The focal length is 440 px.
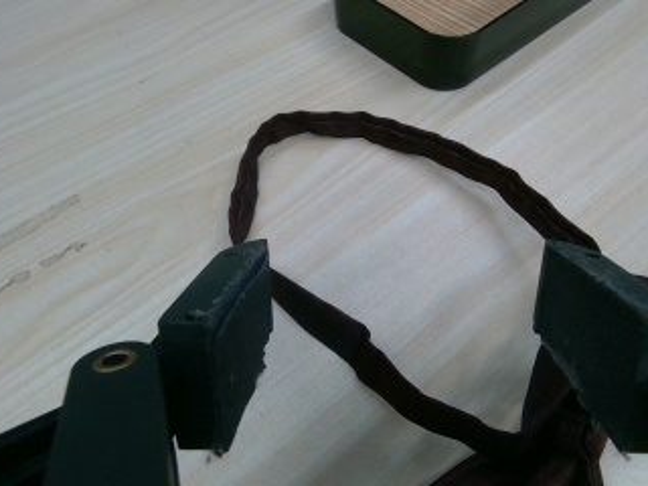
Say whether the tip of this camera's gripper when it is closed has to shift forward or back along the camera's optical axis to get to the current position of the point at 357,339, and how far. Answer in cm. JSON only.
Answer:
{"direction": "forward", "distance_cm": 4.1}

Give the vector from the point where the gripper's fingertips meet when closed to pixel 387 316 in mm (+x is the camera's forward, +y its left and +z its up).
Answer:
(49, -3, -20)

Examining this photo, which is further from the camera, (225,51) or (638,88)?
(225,51)

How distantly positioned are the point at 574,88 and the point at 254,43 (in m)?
0.176

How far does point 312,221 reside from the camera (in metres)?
0.187

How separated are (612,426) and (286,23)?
0.261 m

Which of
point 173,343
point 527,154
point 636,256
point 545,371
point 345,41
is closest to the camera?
point 173,343

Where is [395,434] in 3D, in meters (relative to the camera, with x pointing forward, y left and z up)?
(0.139, -0.023, -0.062)

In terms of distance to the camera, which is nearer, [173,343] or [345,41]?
[173,343]

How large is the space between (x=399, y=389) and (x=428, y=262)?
51mm

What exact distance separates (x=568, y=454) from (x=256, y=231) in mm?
135

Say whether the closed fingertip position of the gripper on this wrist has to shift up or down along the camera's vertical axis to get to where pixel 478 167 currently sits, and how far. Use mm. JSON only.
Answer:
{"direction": "up", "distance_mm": 40}

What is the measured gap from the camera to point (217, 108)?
22.9cm

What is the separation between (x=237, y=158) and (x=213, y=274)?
5.34 inches

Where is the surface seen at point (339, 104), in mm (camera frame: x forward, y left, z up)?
(222, -8, 70)

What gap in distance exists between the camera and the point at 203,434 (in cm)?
7.2

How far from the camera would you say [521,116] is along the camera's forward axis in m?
0.205

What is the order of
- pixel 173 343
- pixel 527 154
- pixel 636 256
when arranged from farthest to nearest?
pixel 527 154, pixel 636 256, pixel 173 343

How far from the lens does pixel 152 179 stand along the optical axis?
20.9 cm

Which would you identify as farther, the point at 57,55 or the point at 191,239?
the point at 57,55

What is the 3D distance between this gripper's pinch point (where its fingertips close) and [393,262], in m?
0.060

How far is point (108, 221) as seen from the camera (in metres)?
0.199

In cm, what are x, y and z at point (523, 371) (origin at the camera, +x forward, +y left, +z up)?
(14.4, -6.8, -4.4)

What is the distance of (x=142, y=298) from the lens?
0.177m

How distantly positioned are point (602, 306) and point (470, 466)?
7.9 centimetres

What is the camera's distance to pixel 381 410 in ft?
0.472

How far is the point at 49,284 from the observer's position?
0.609 ft
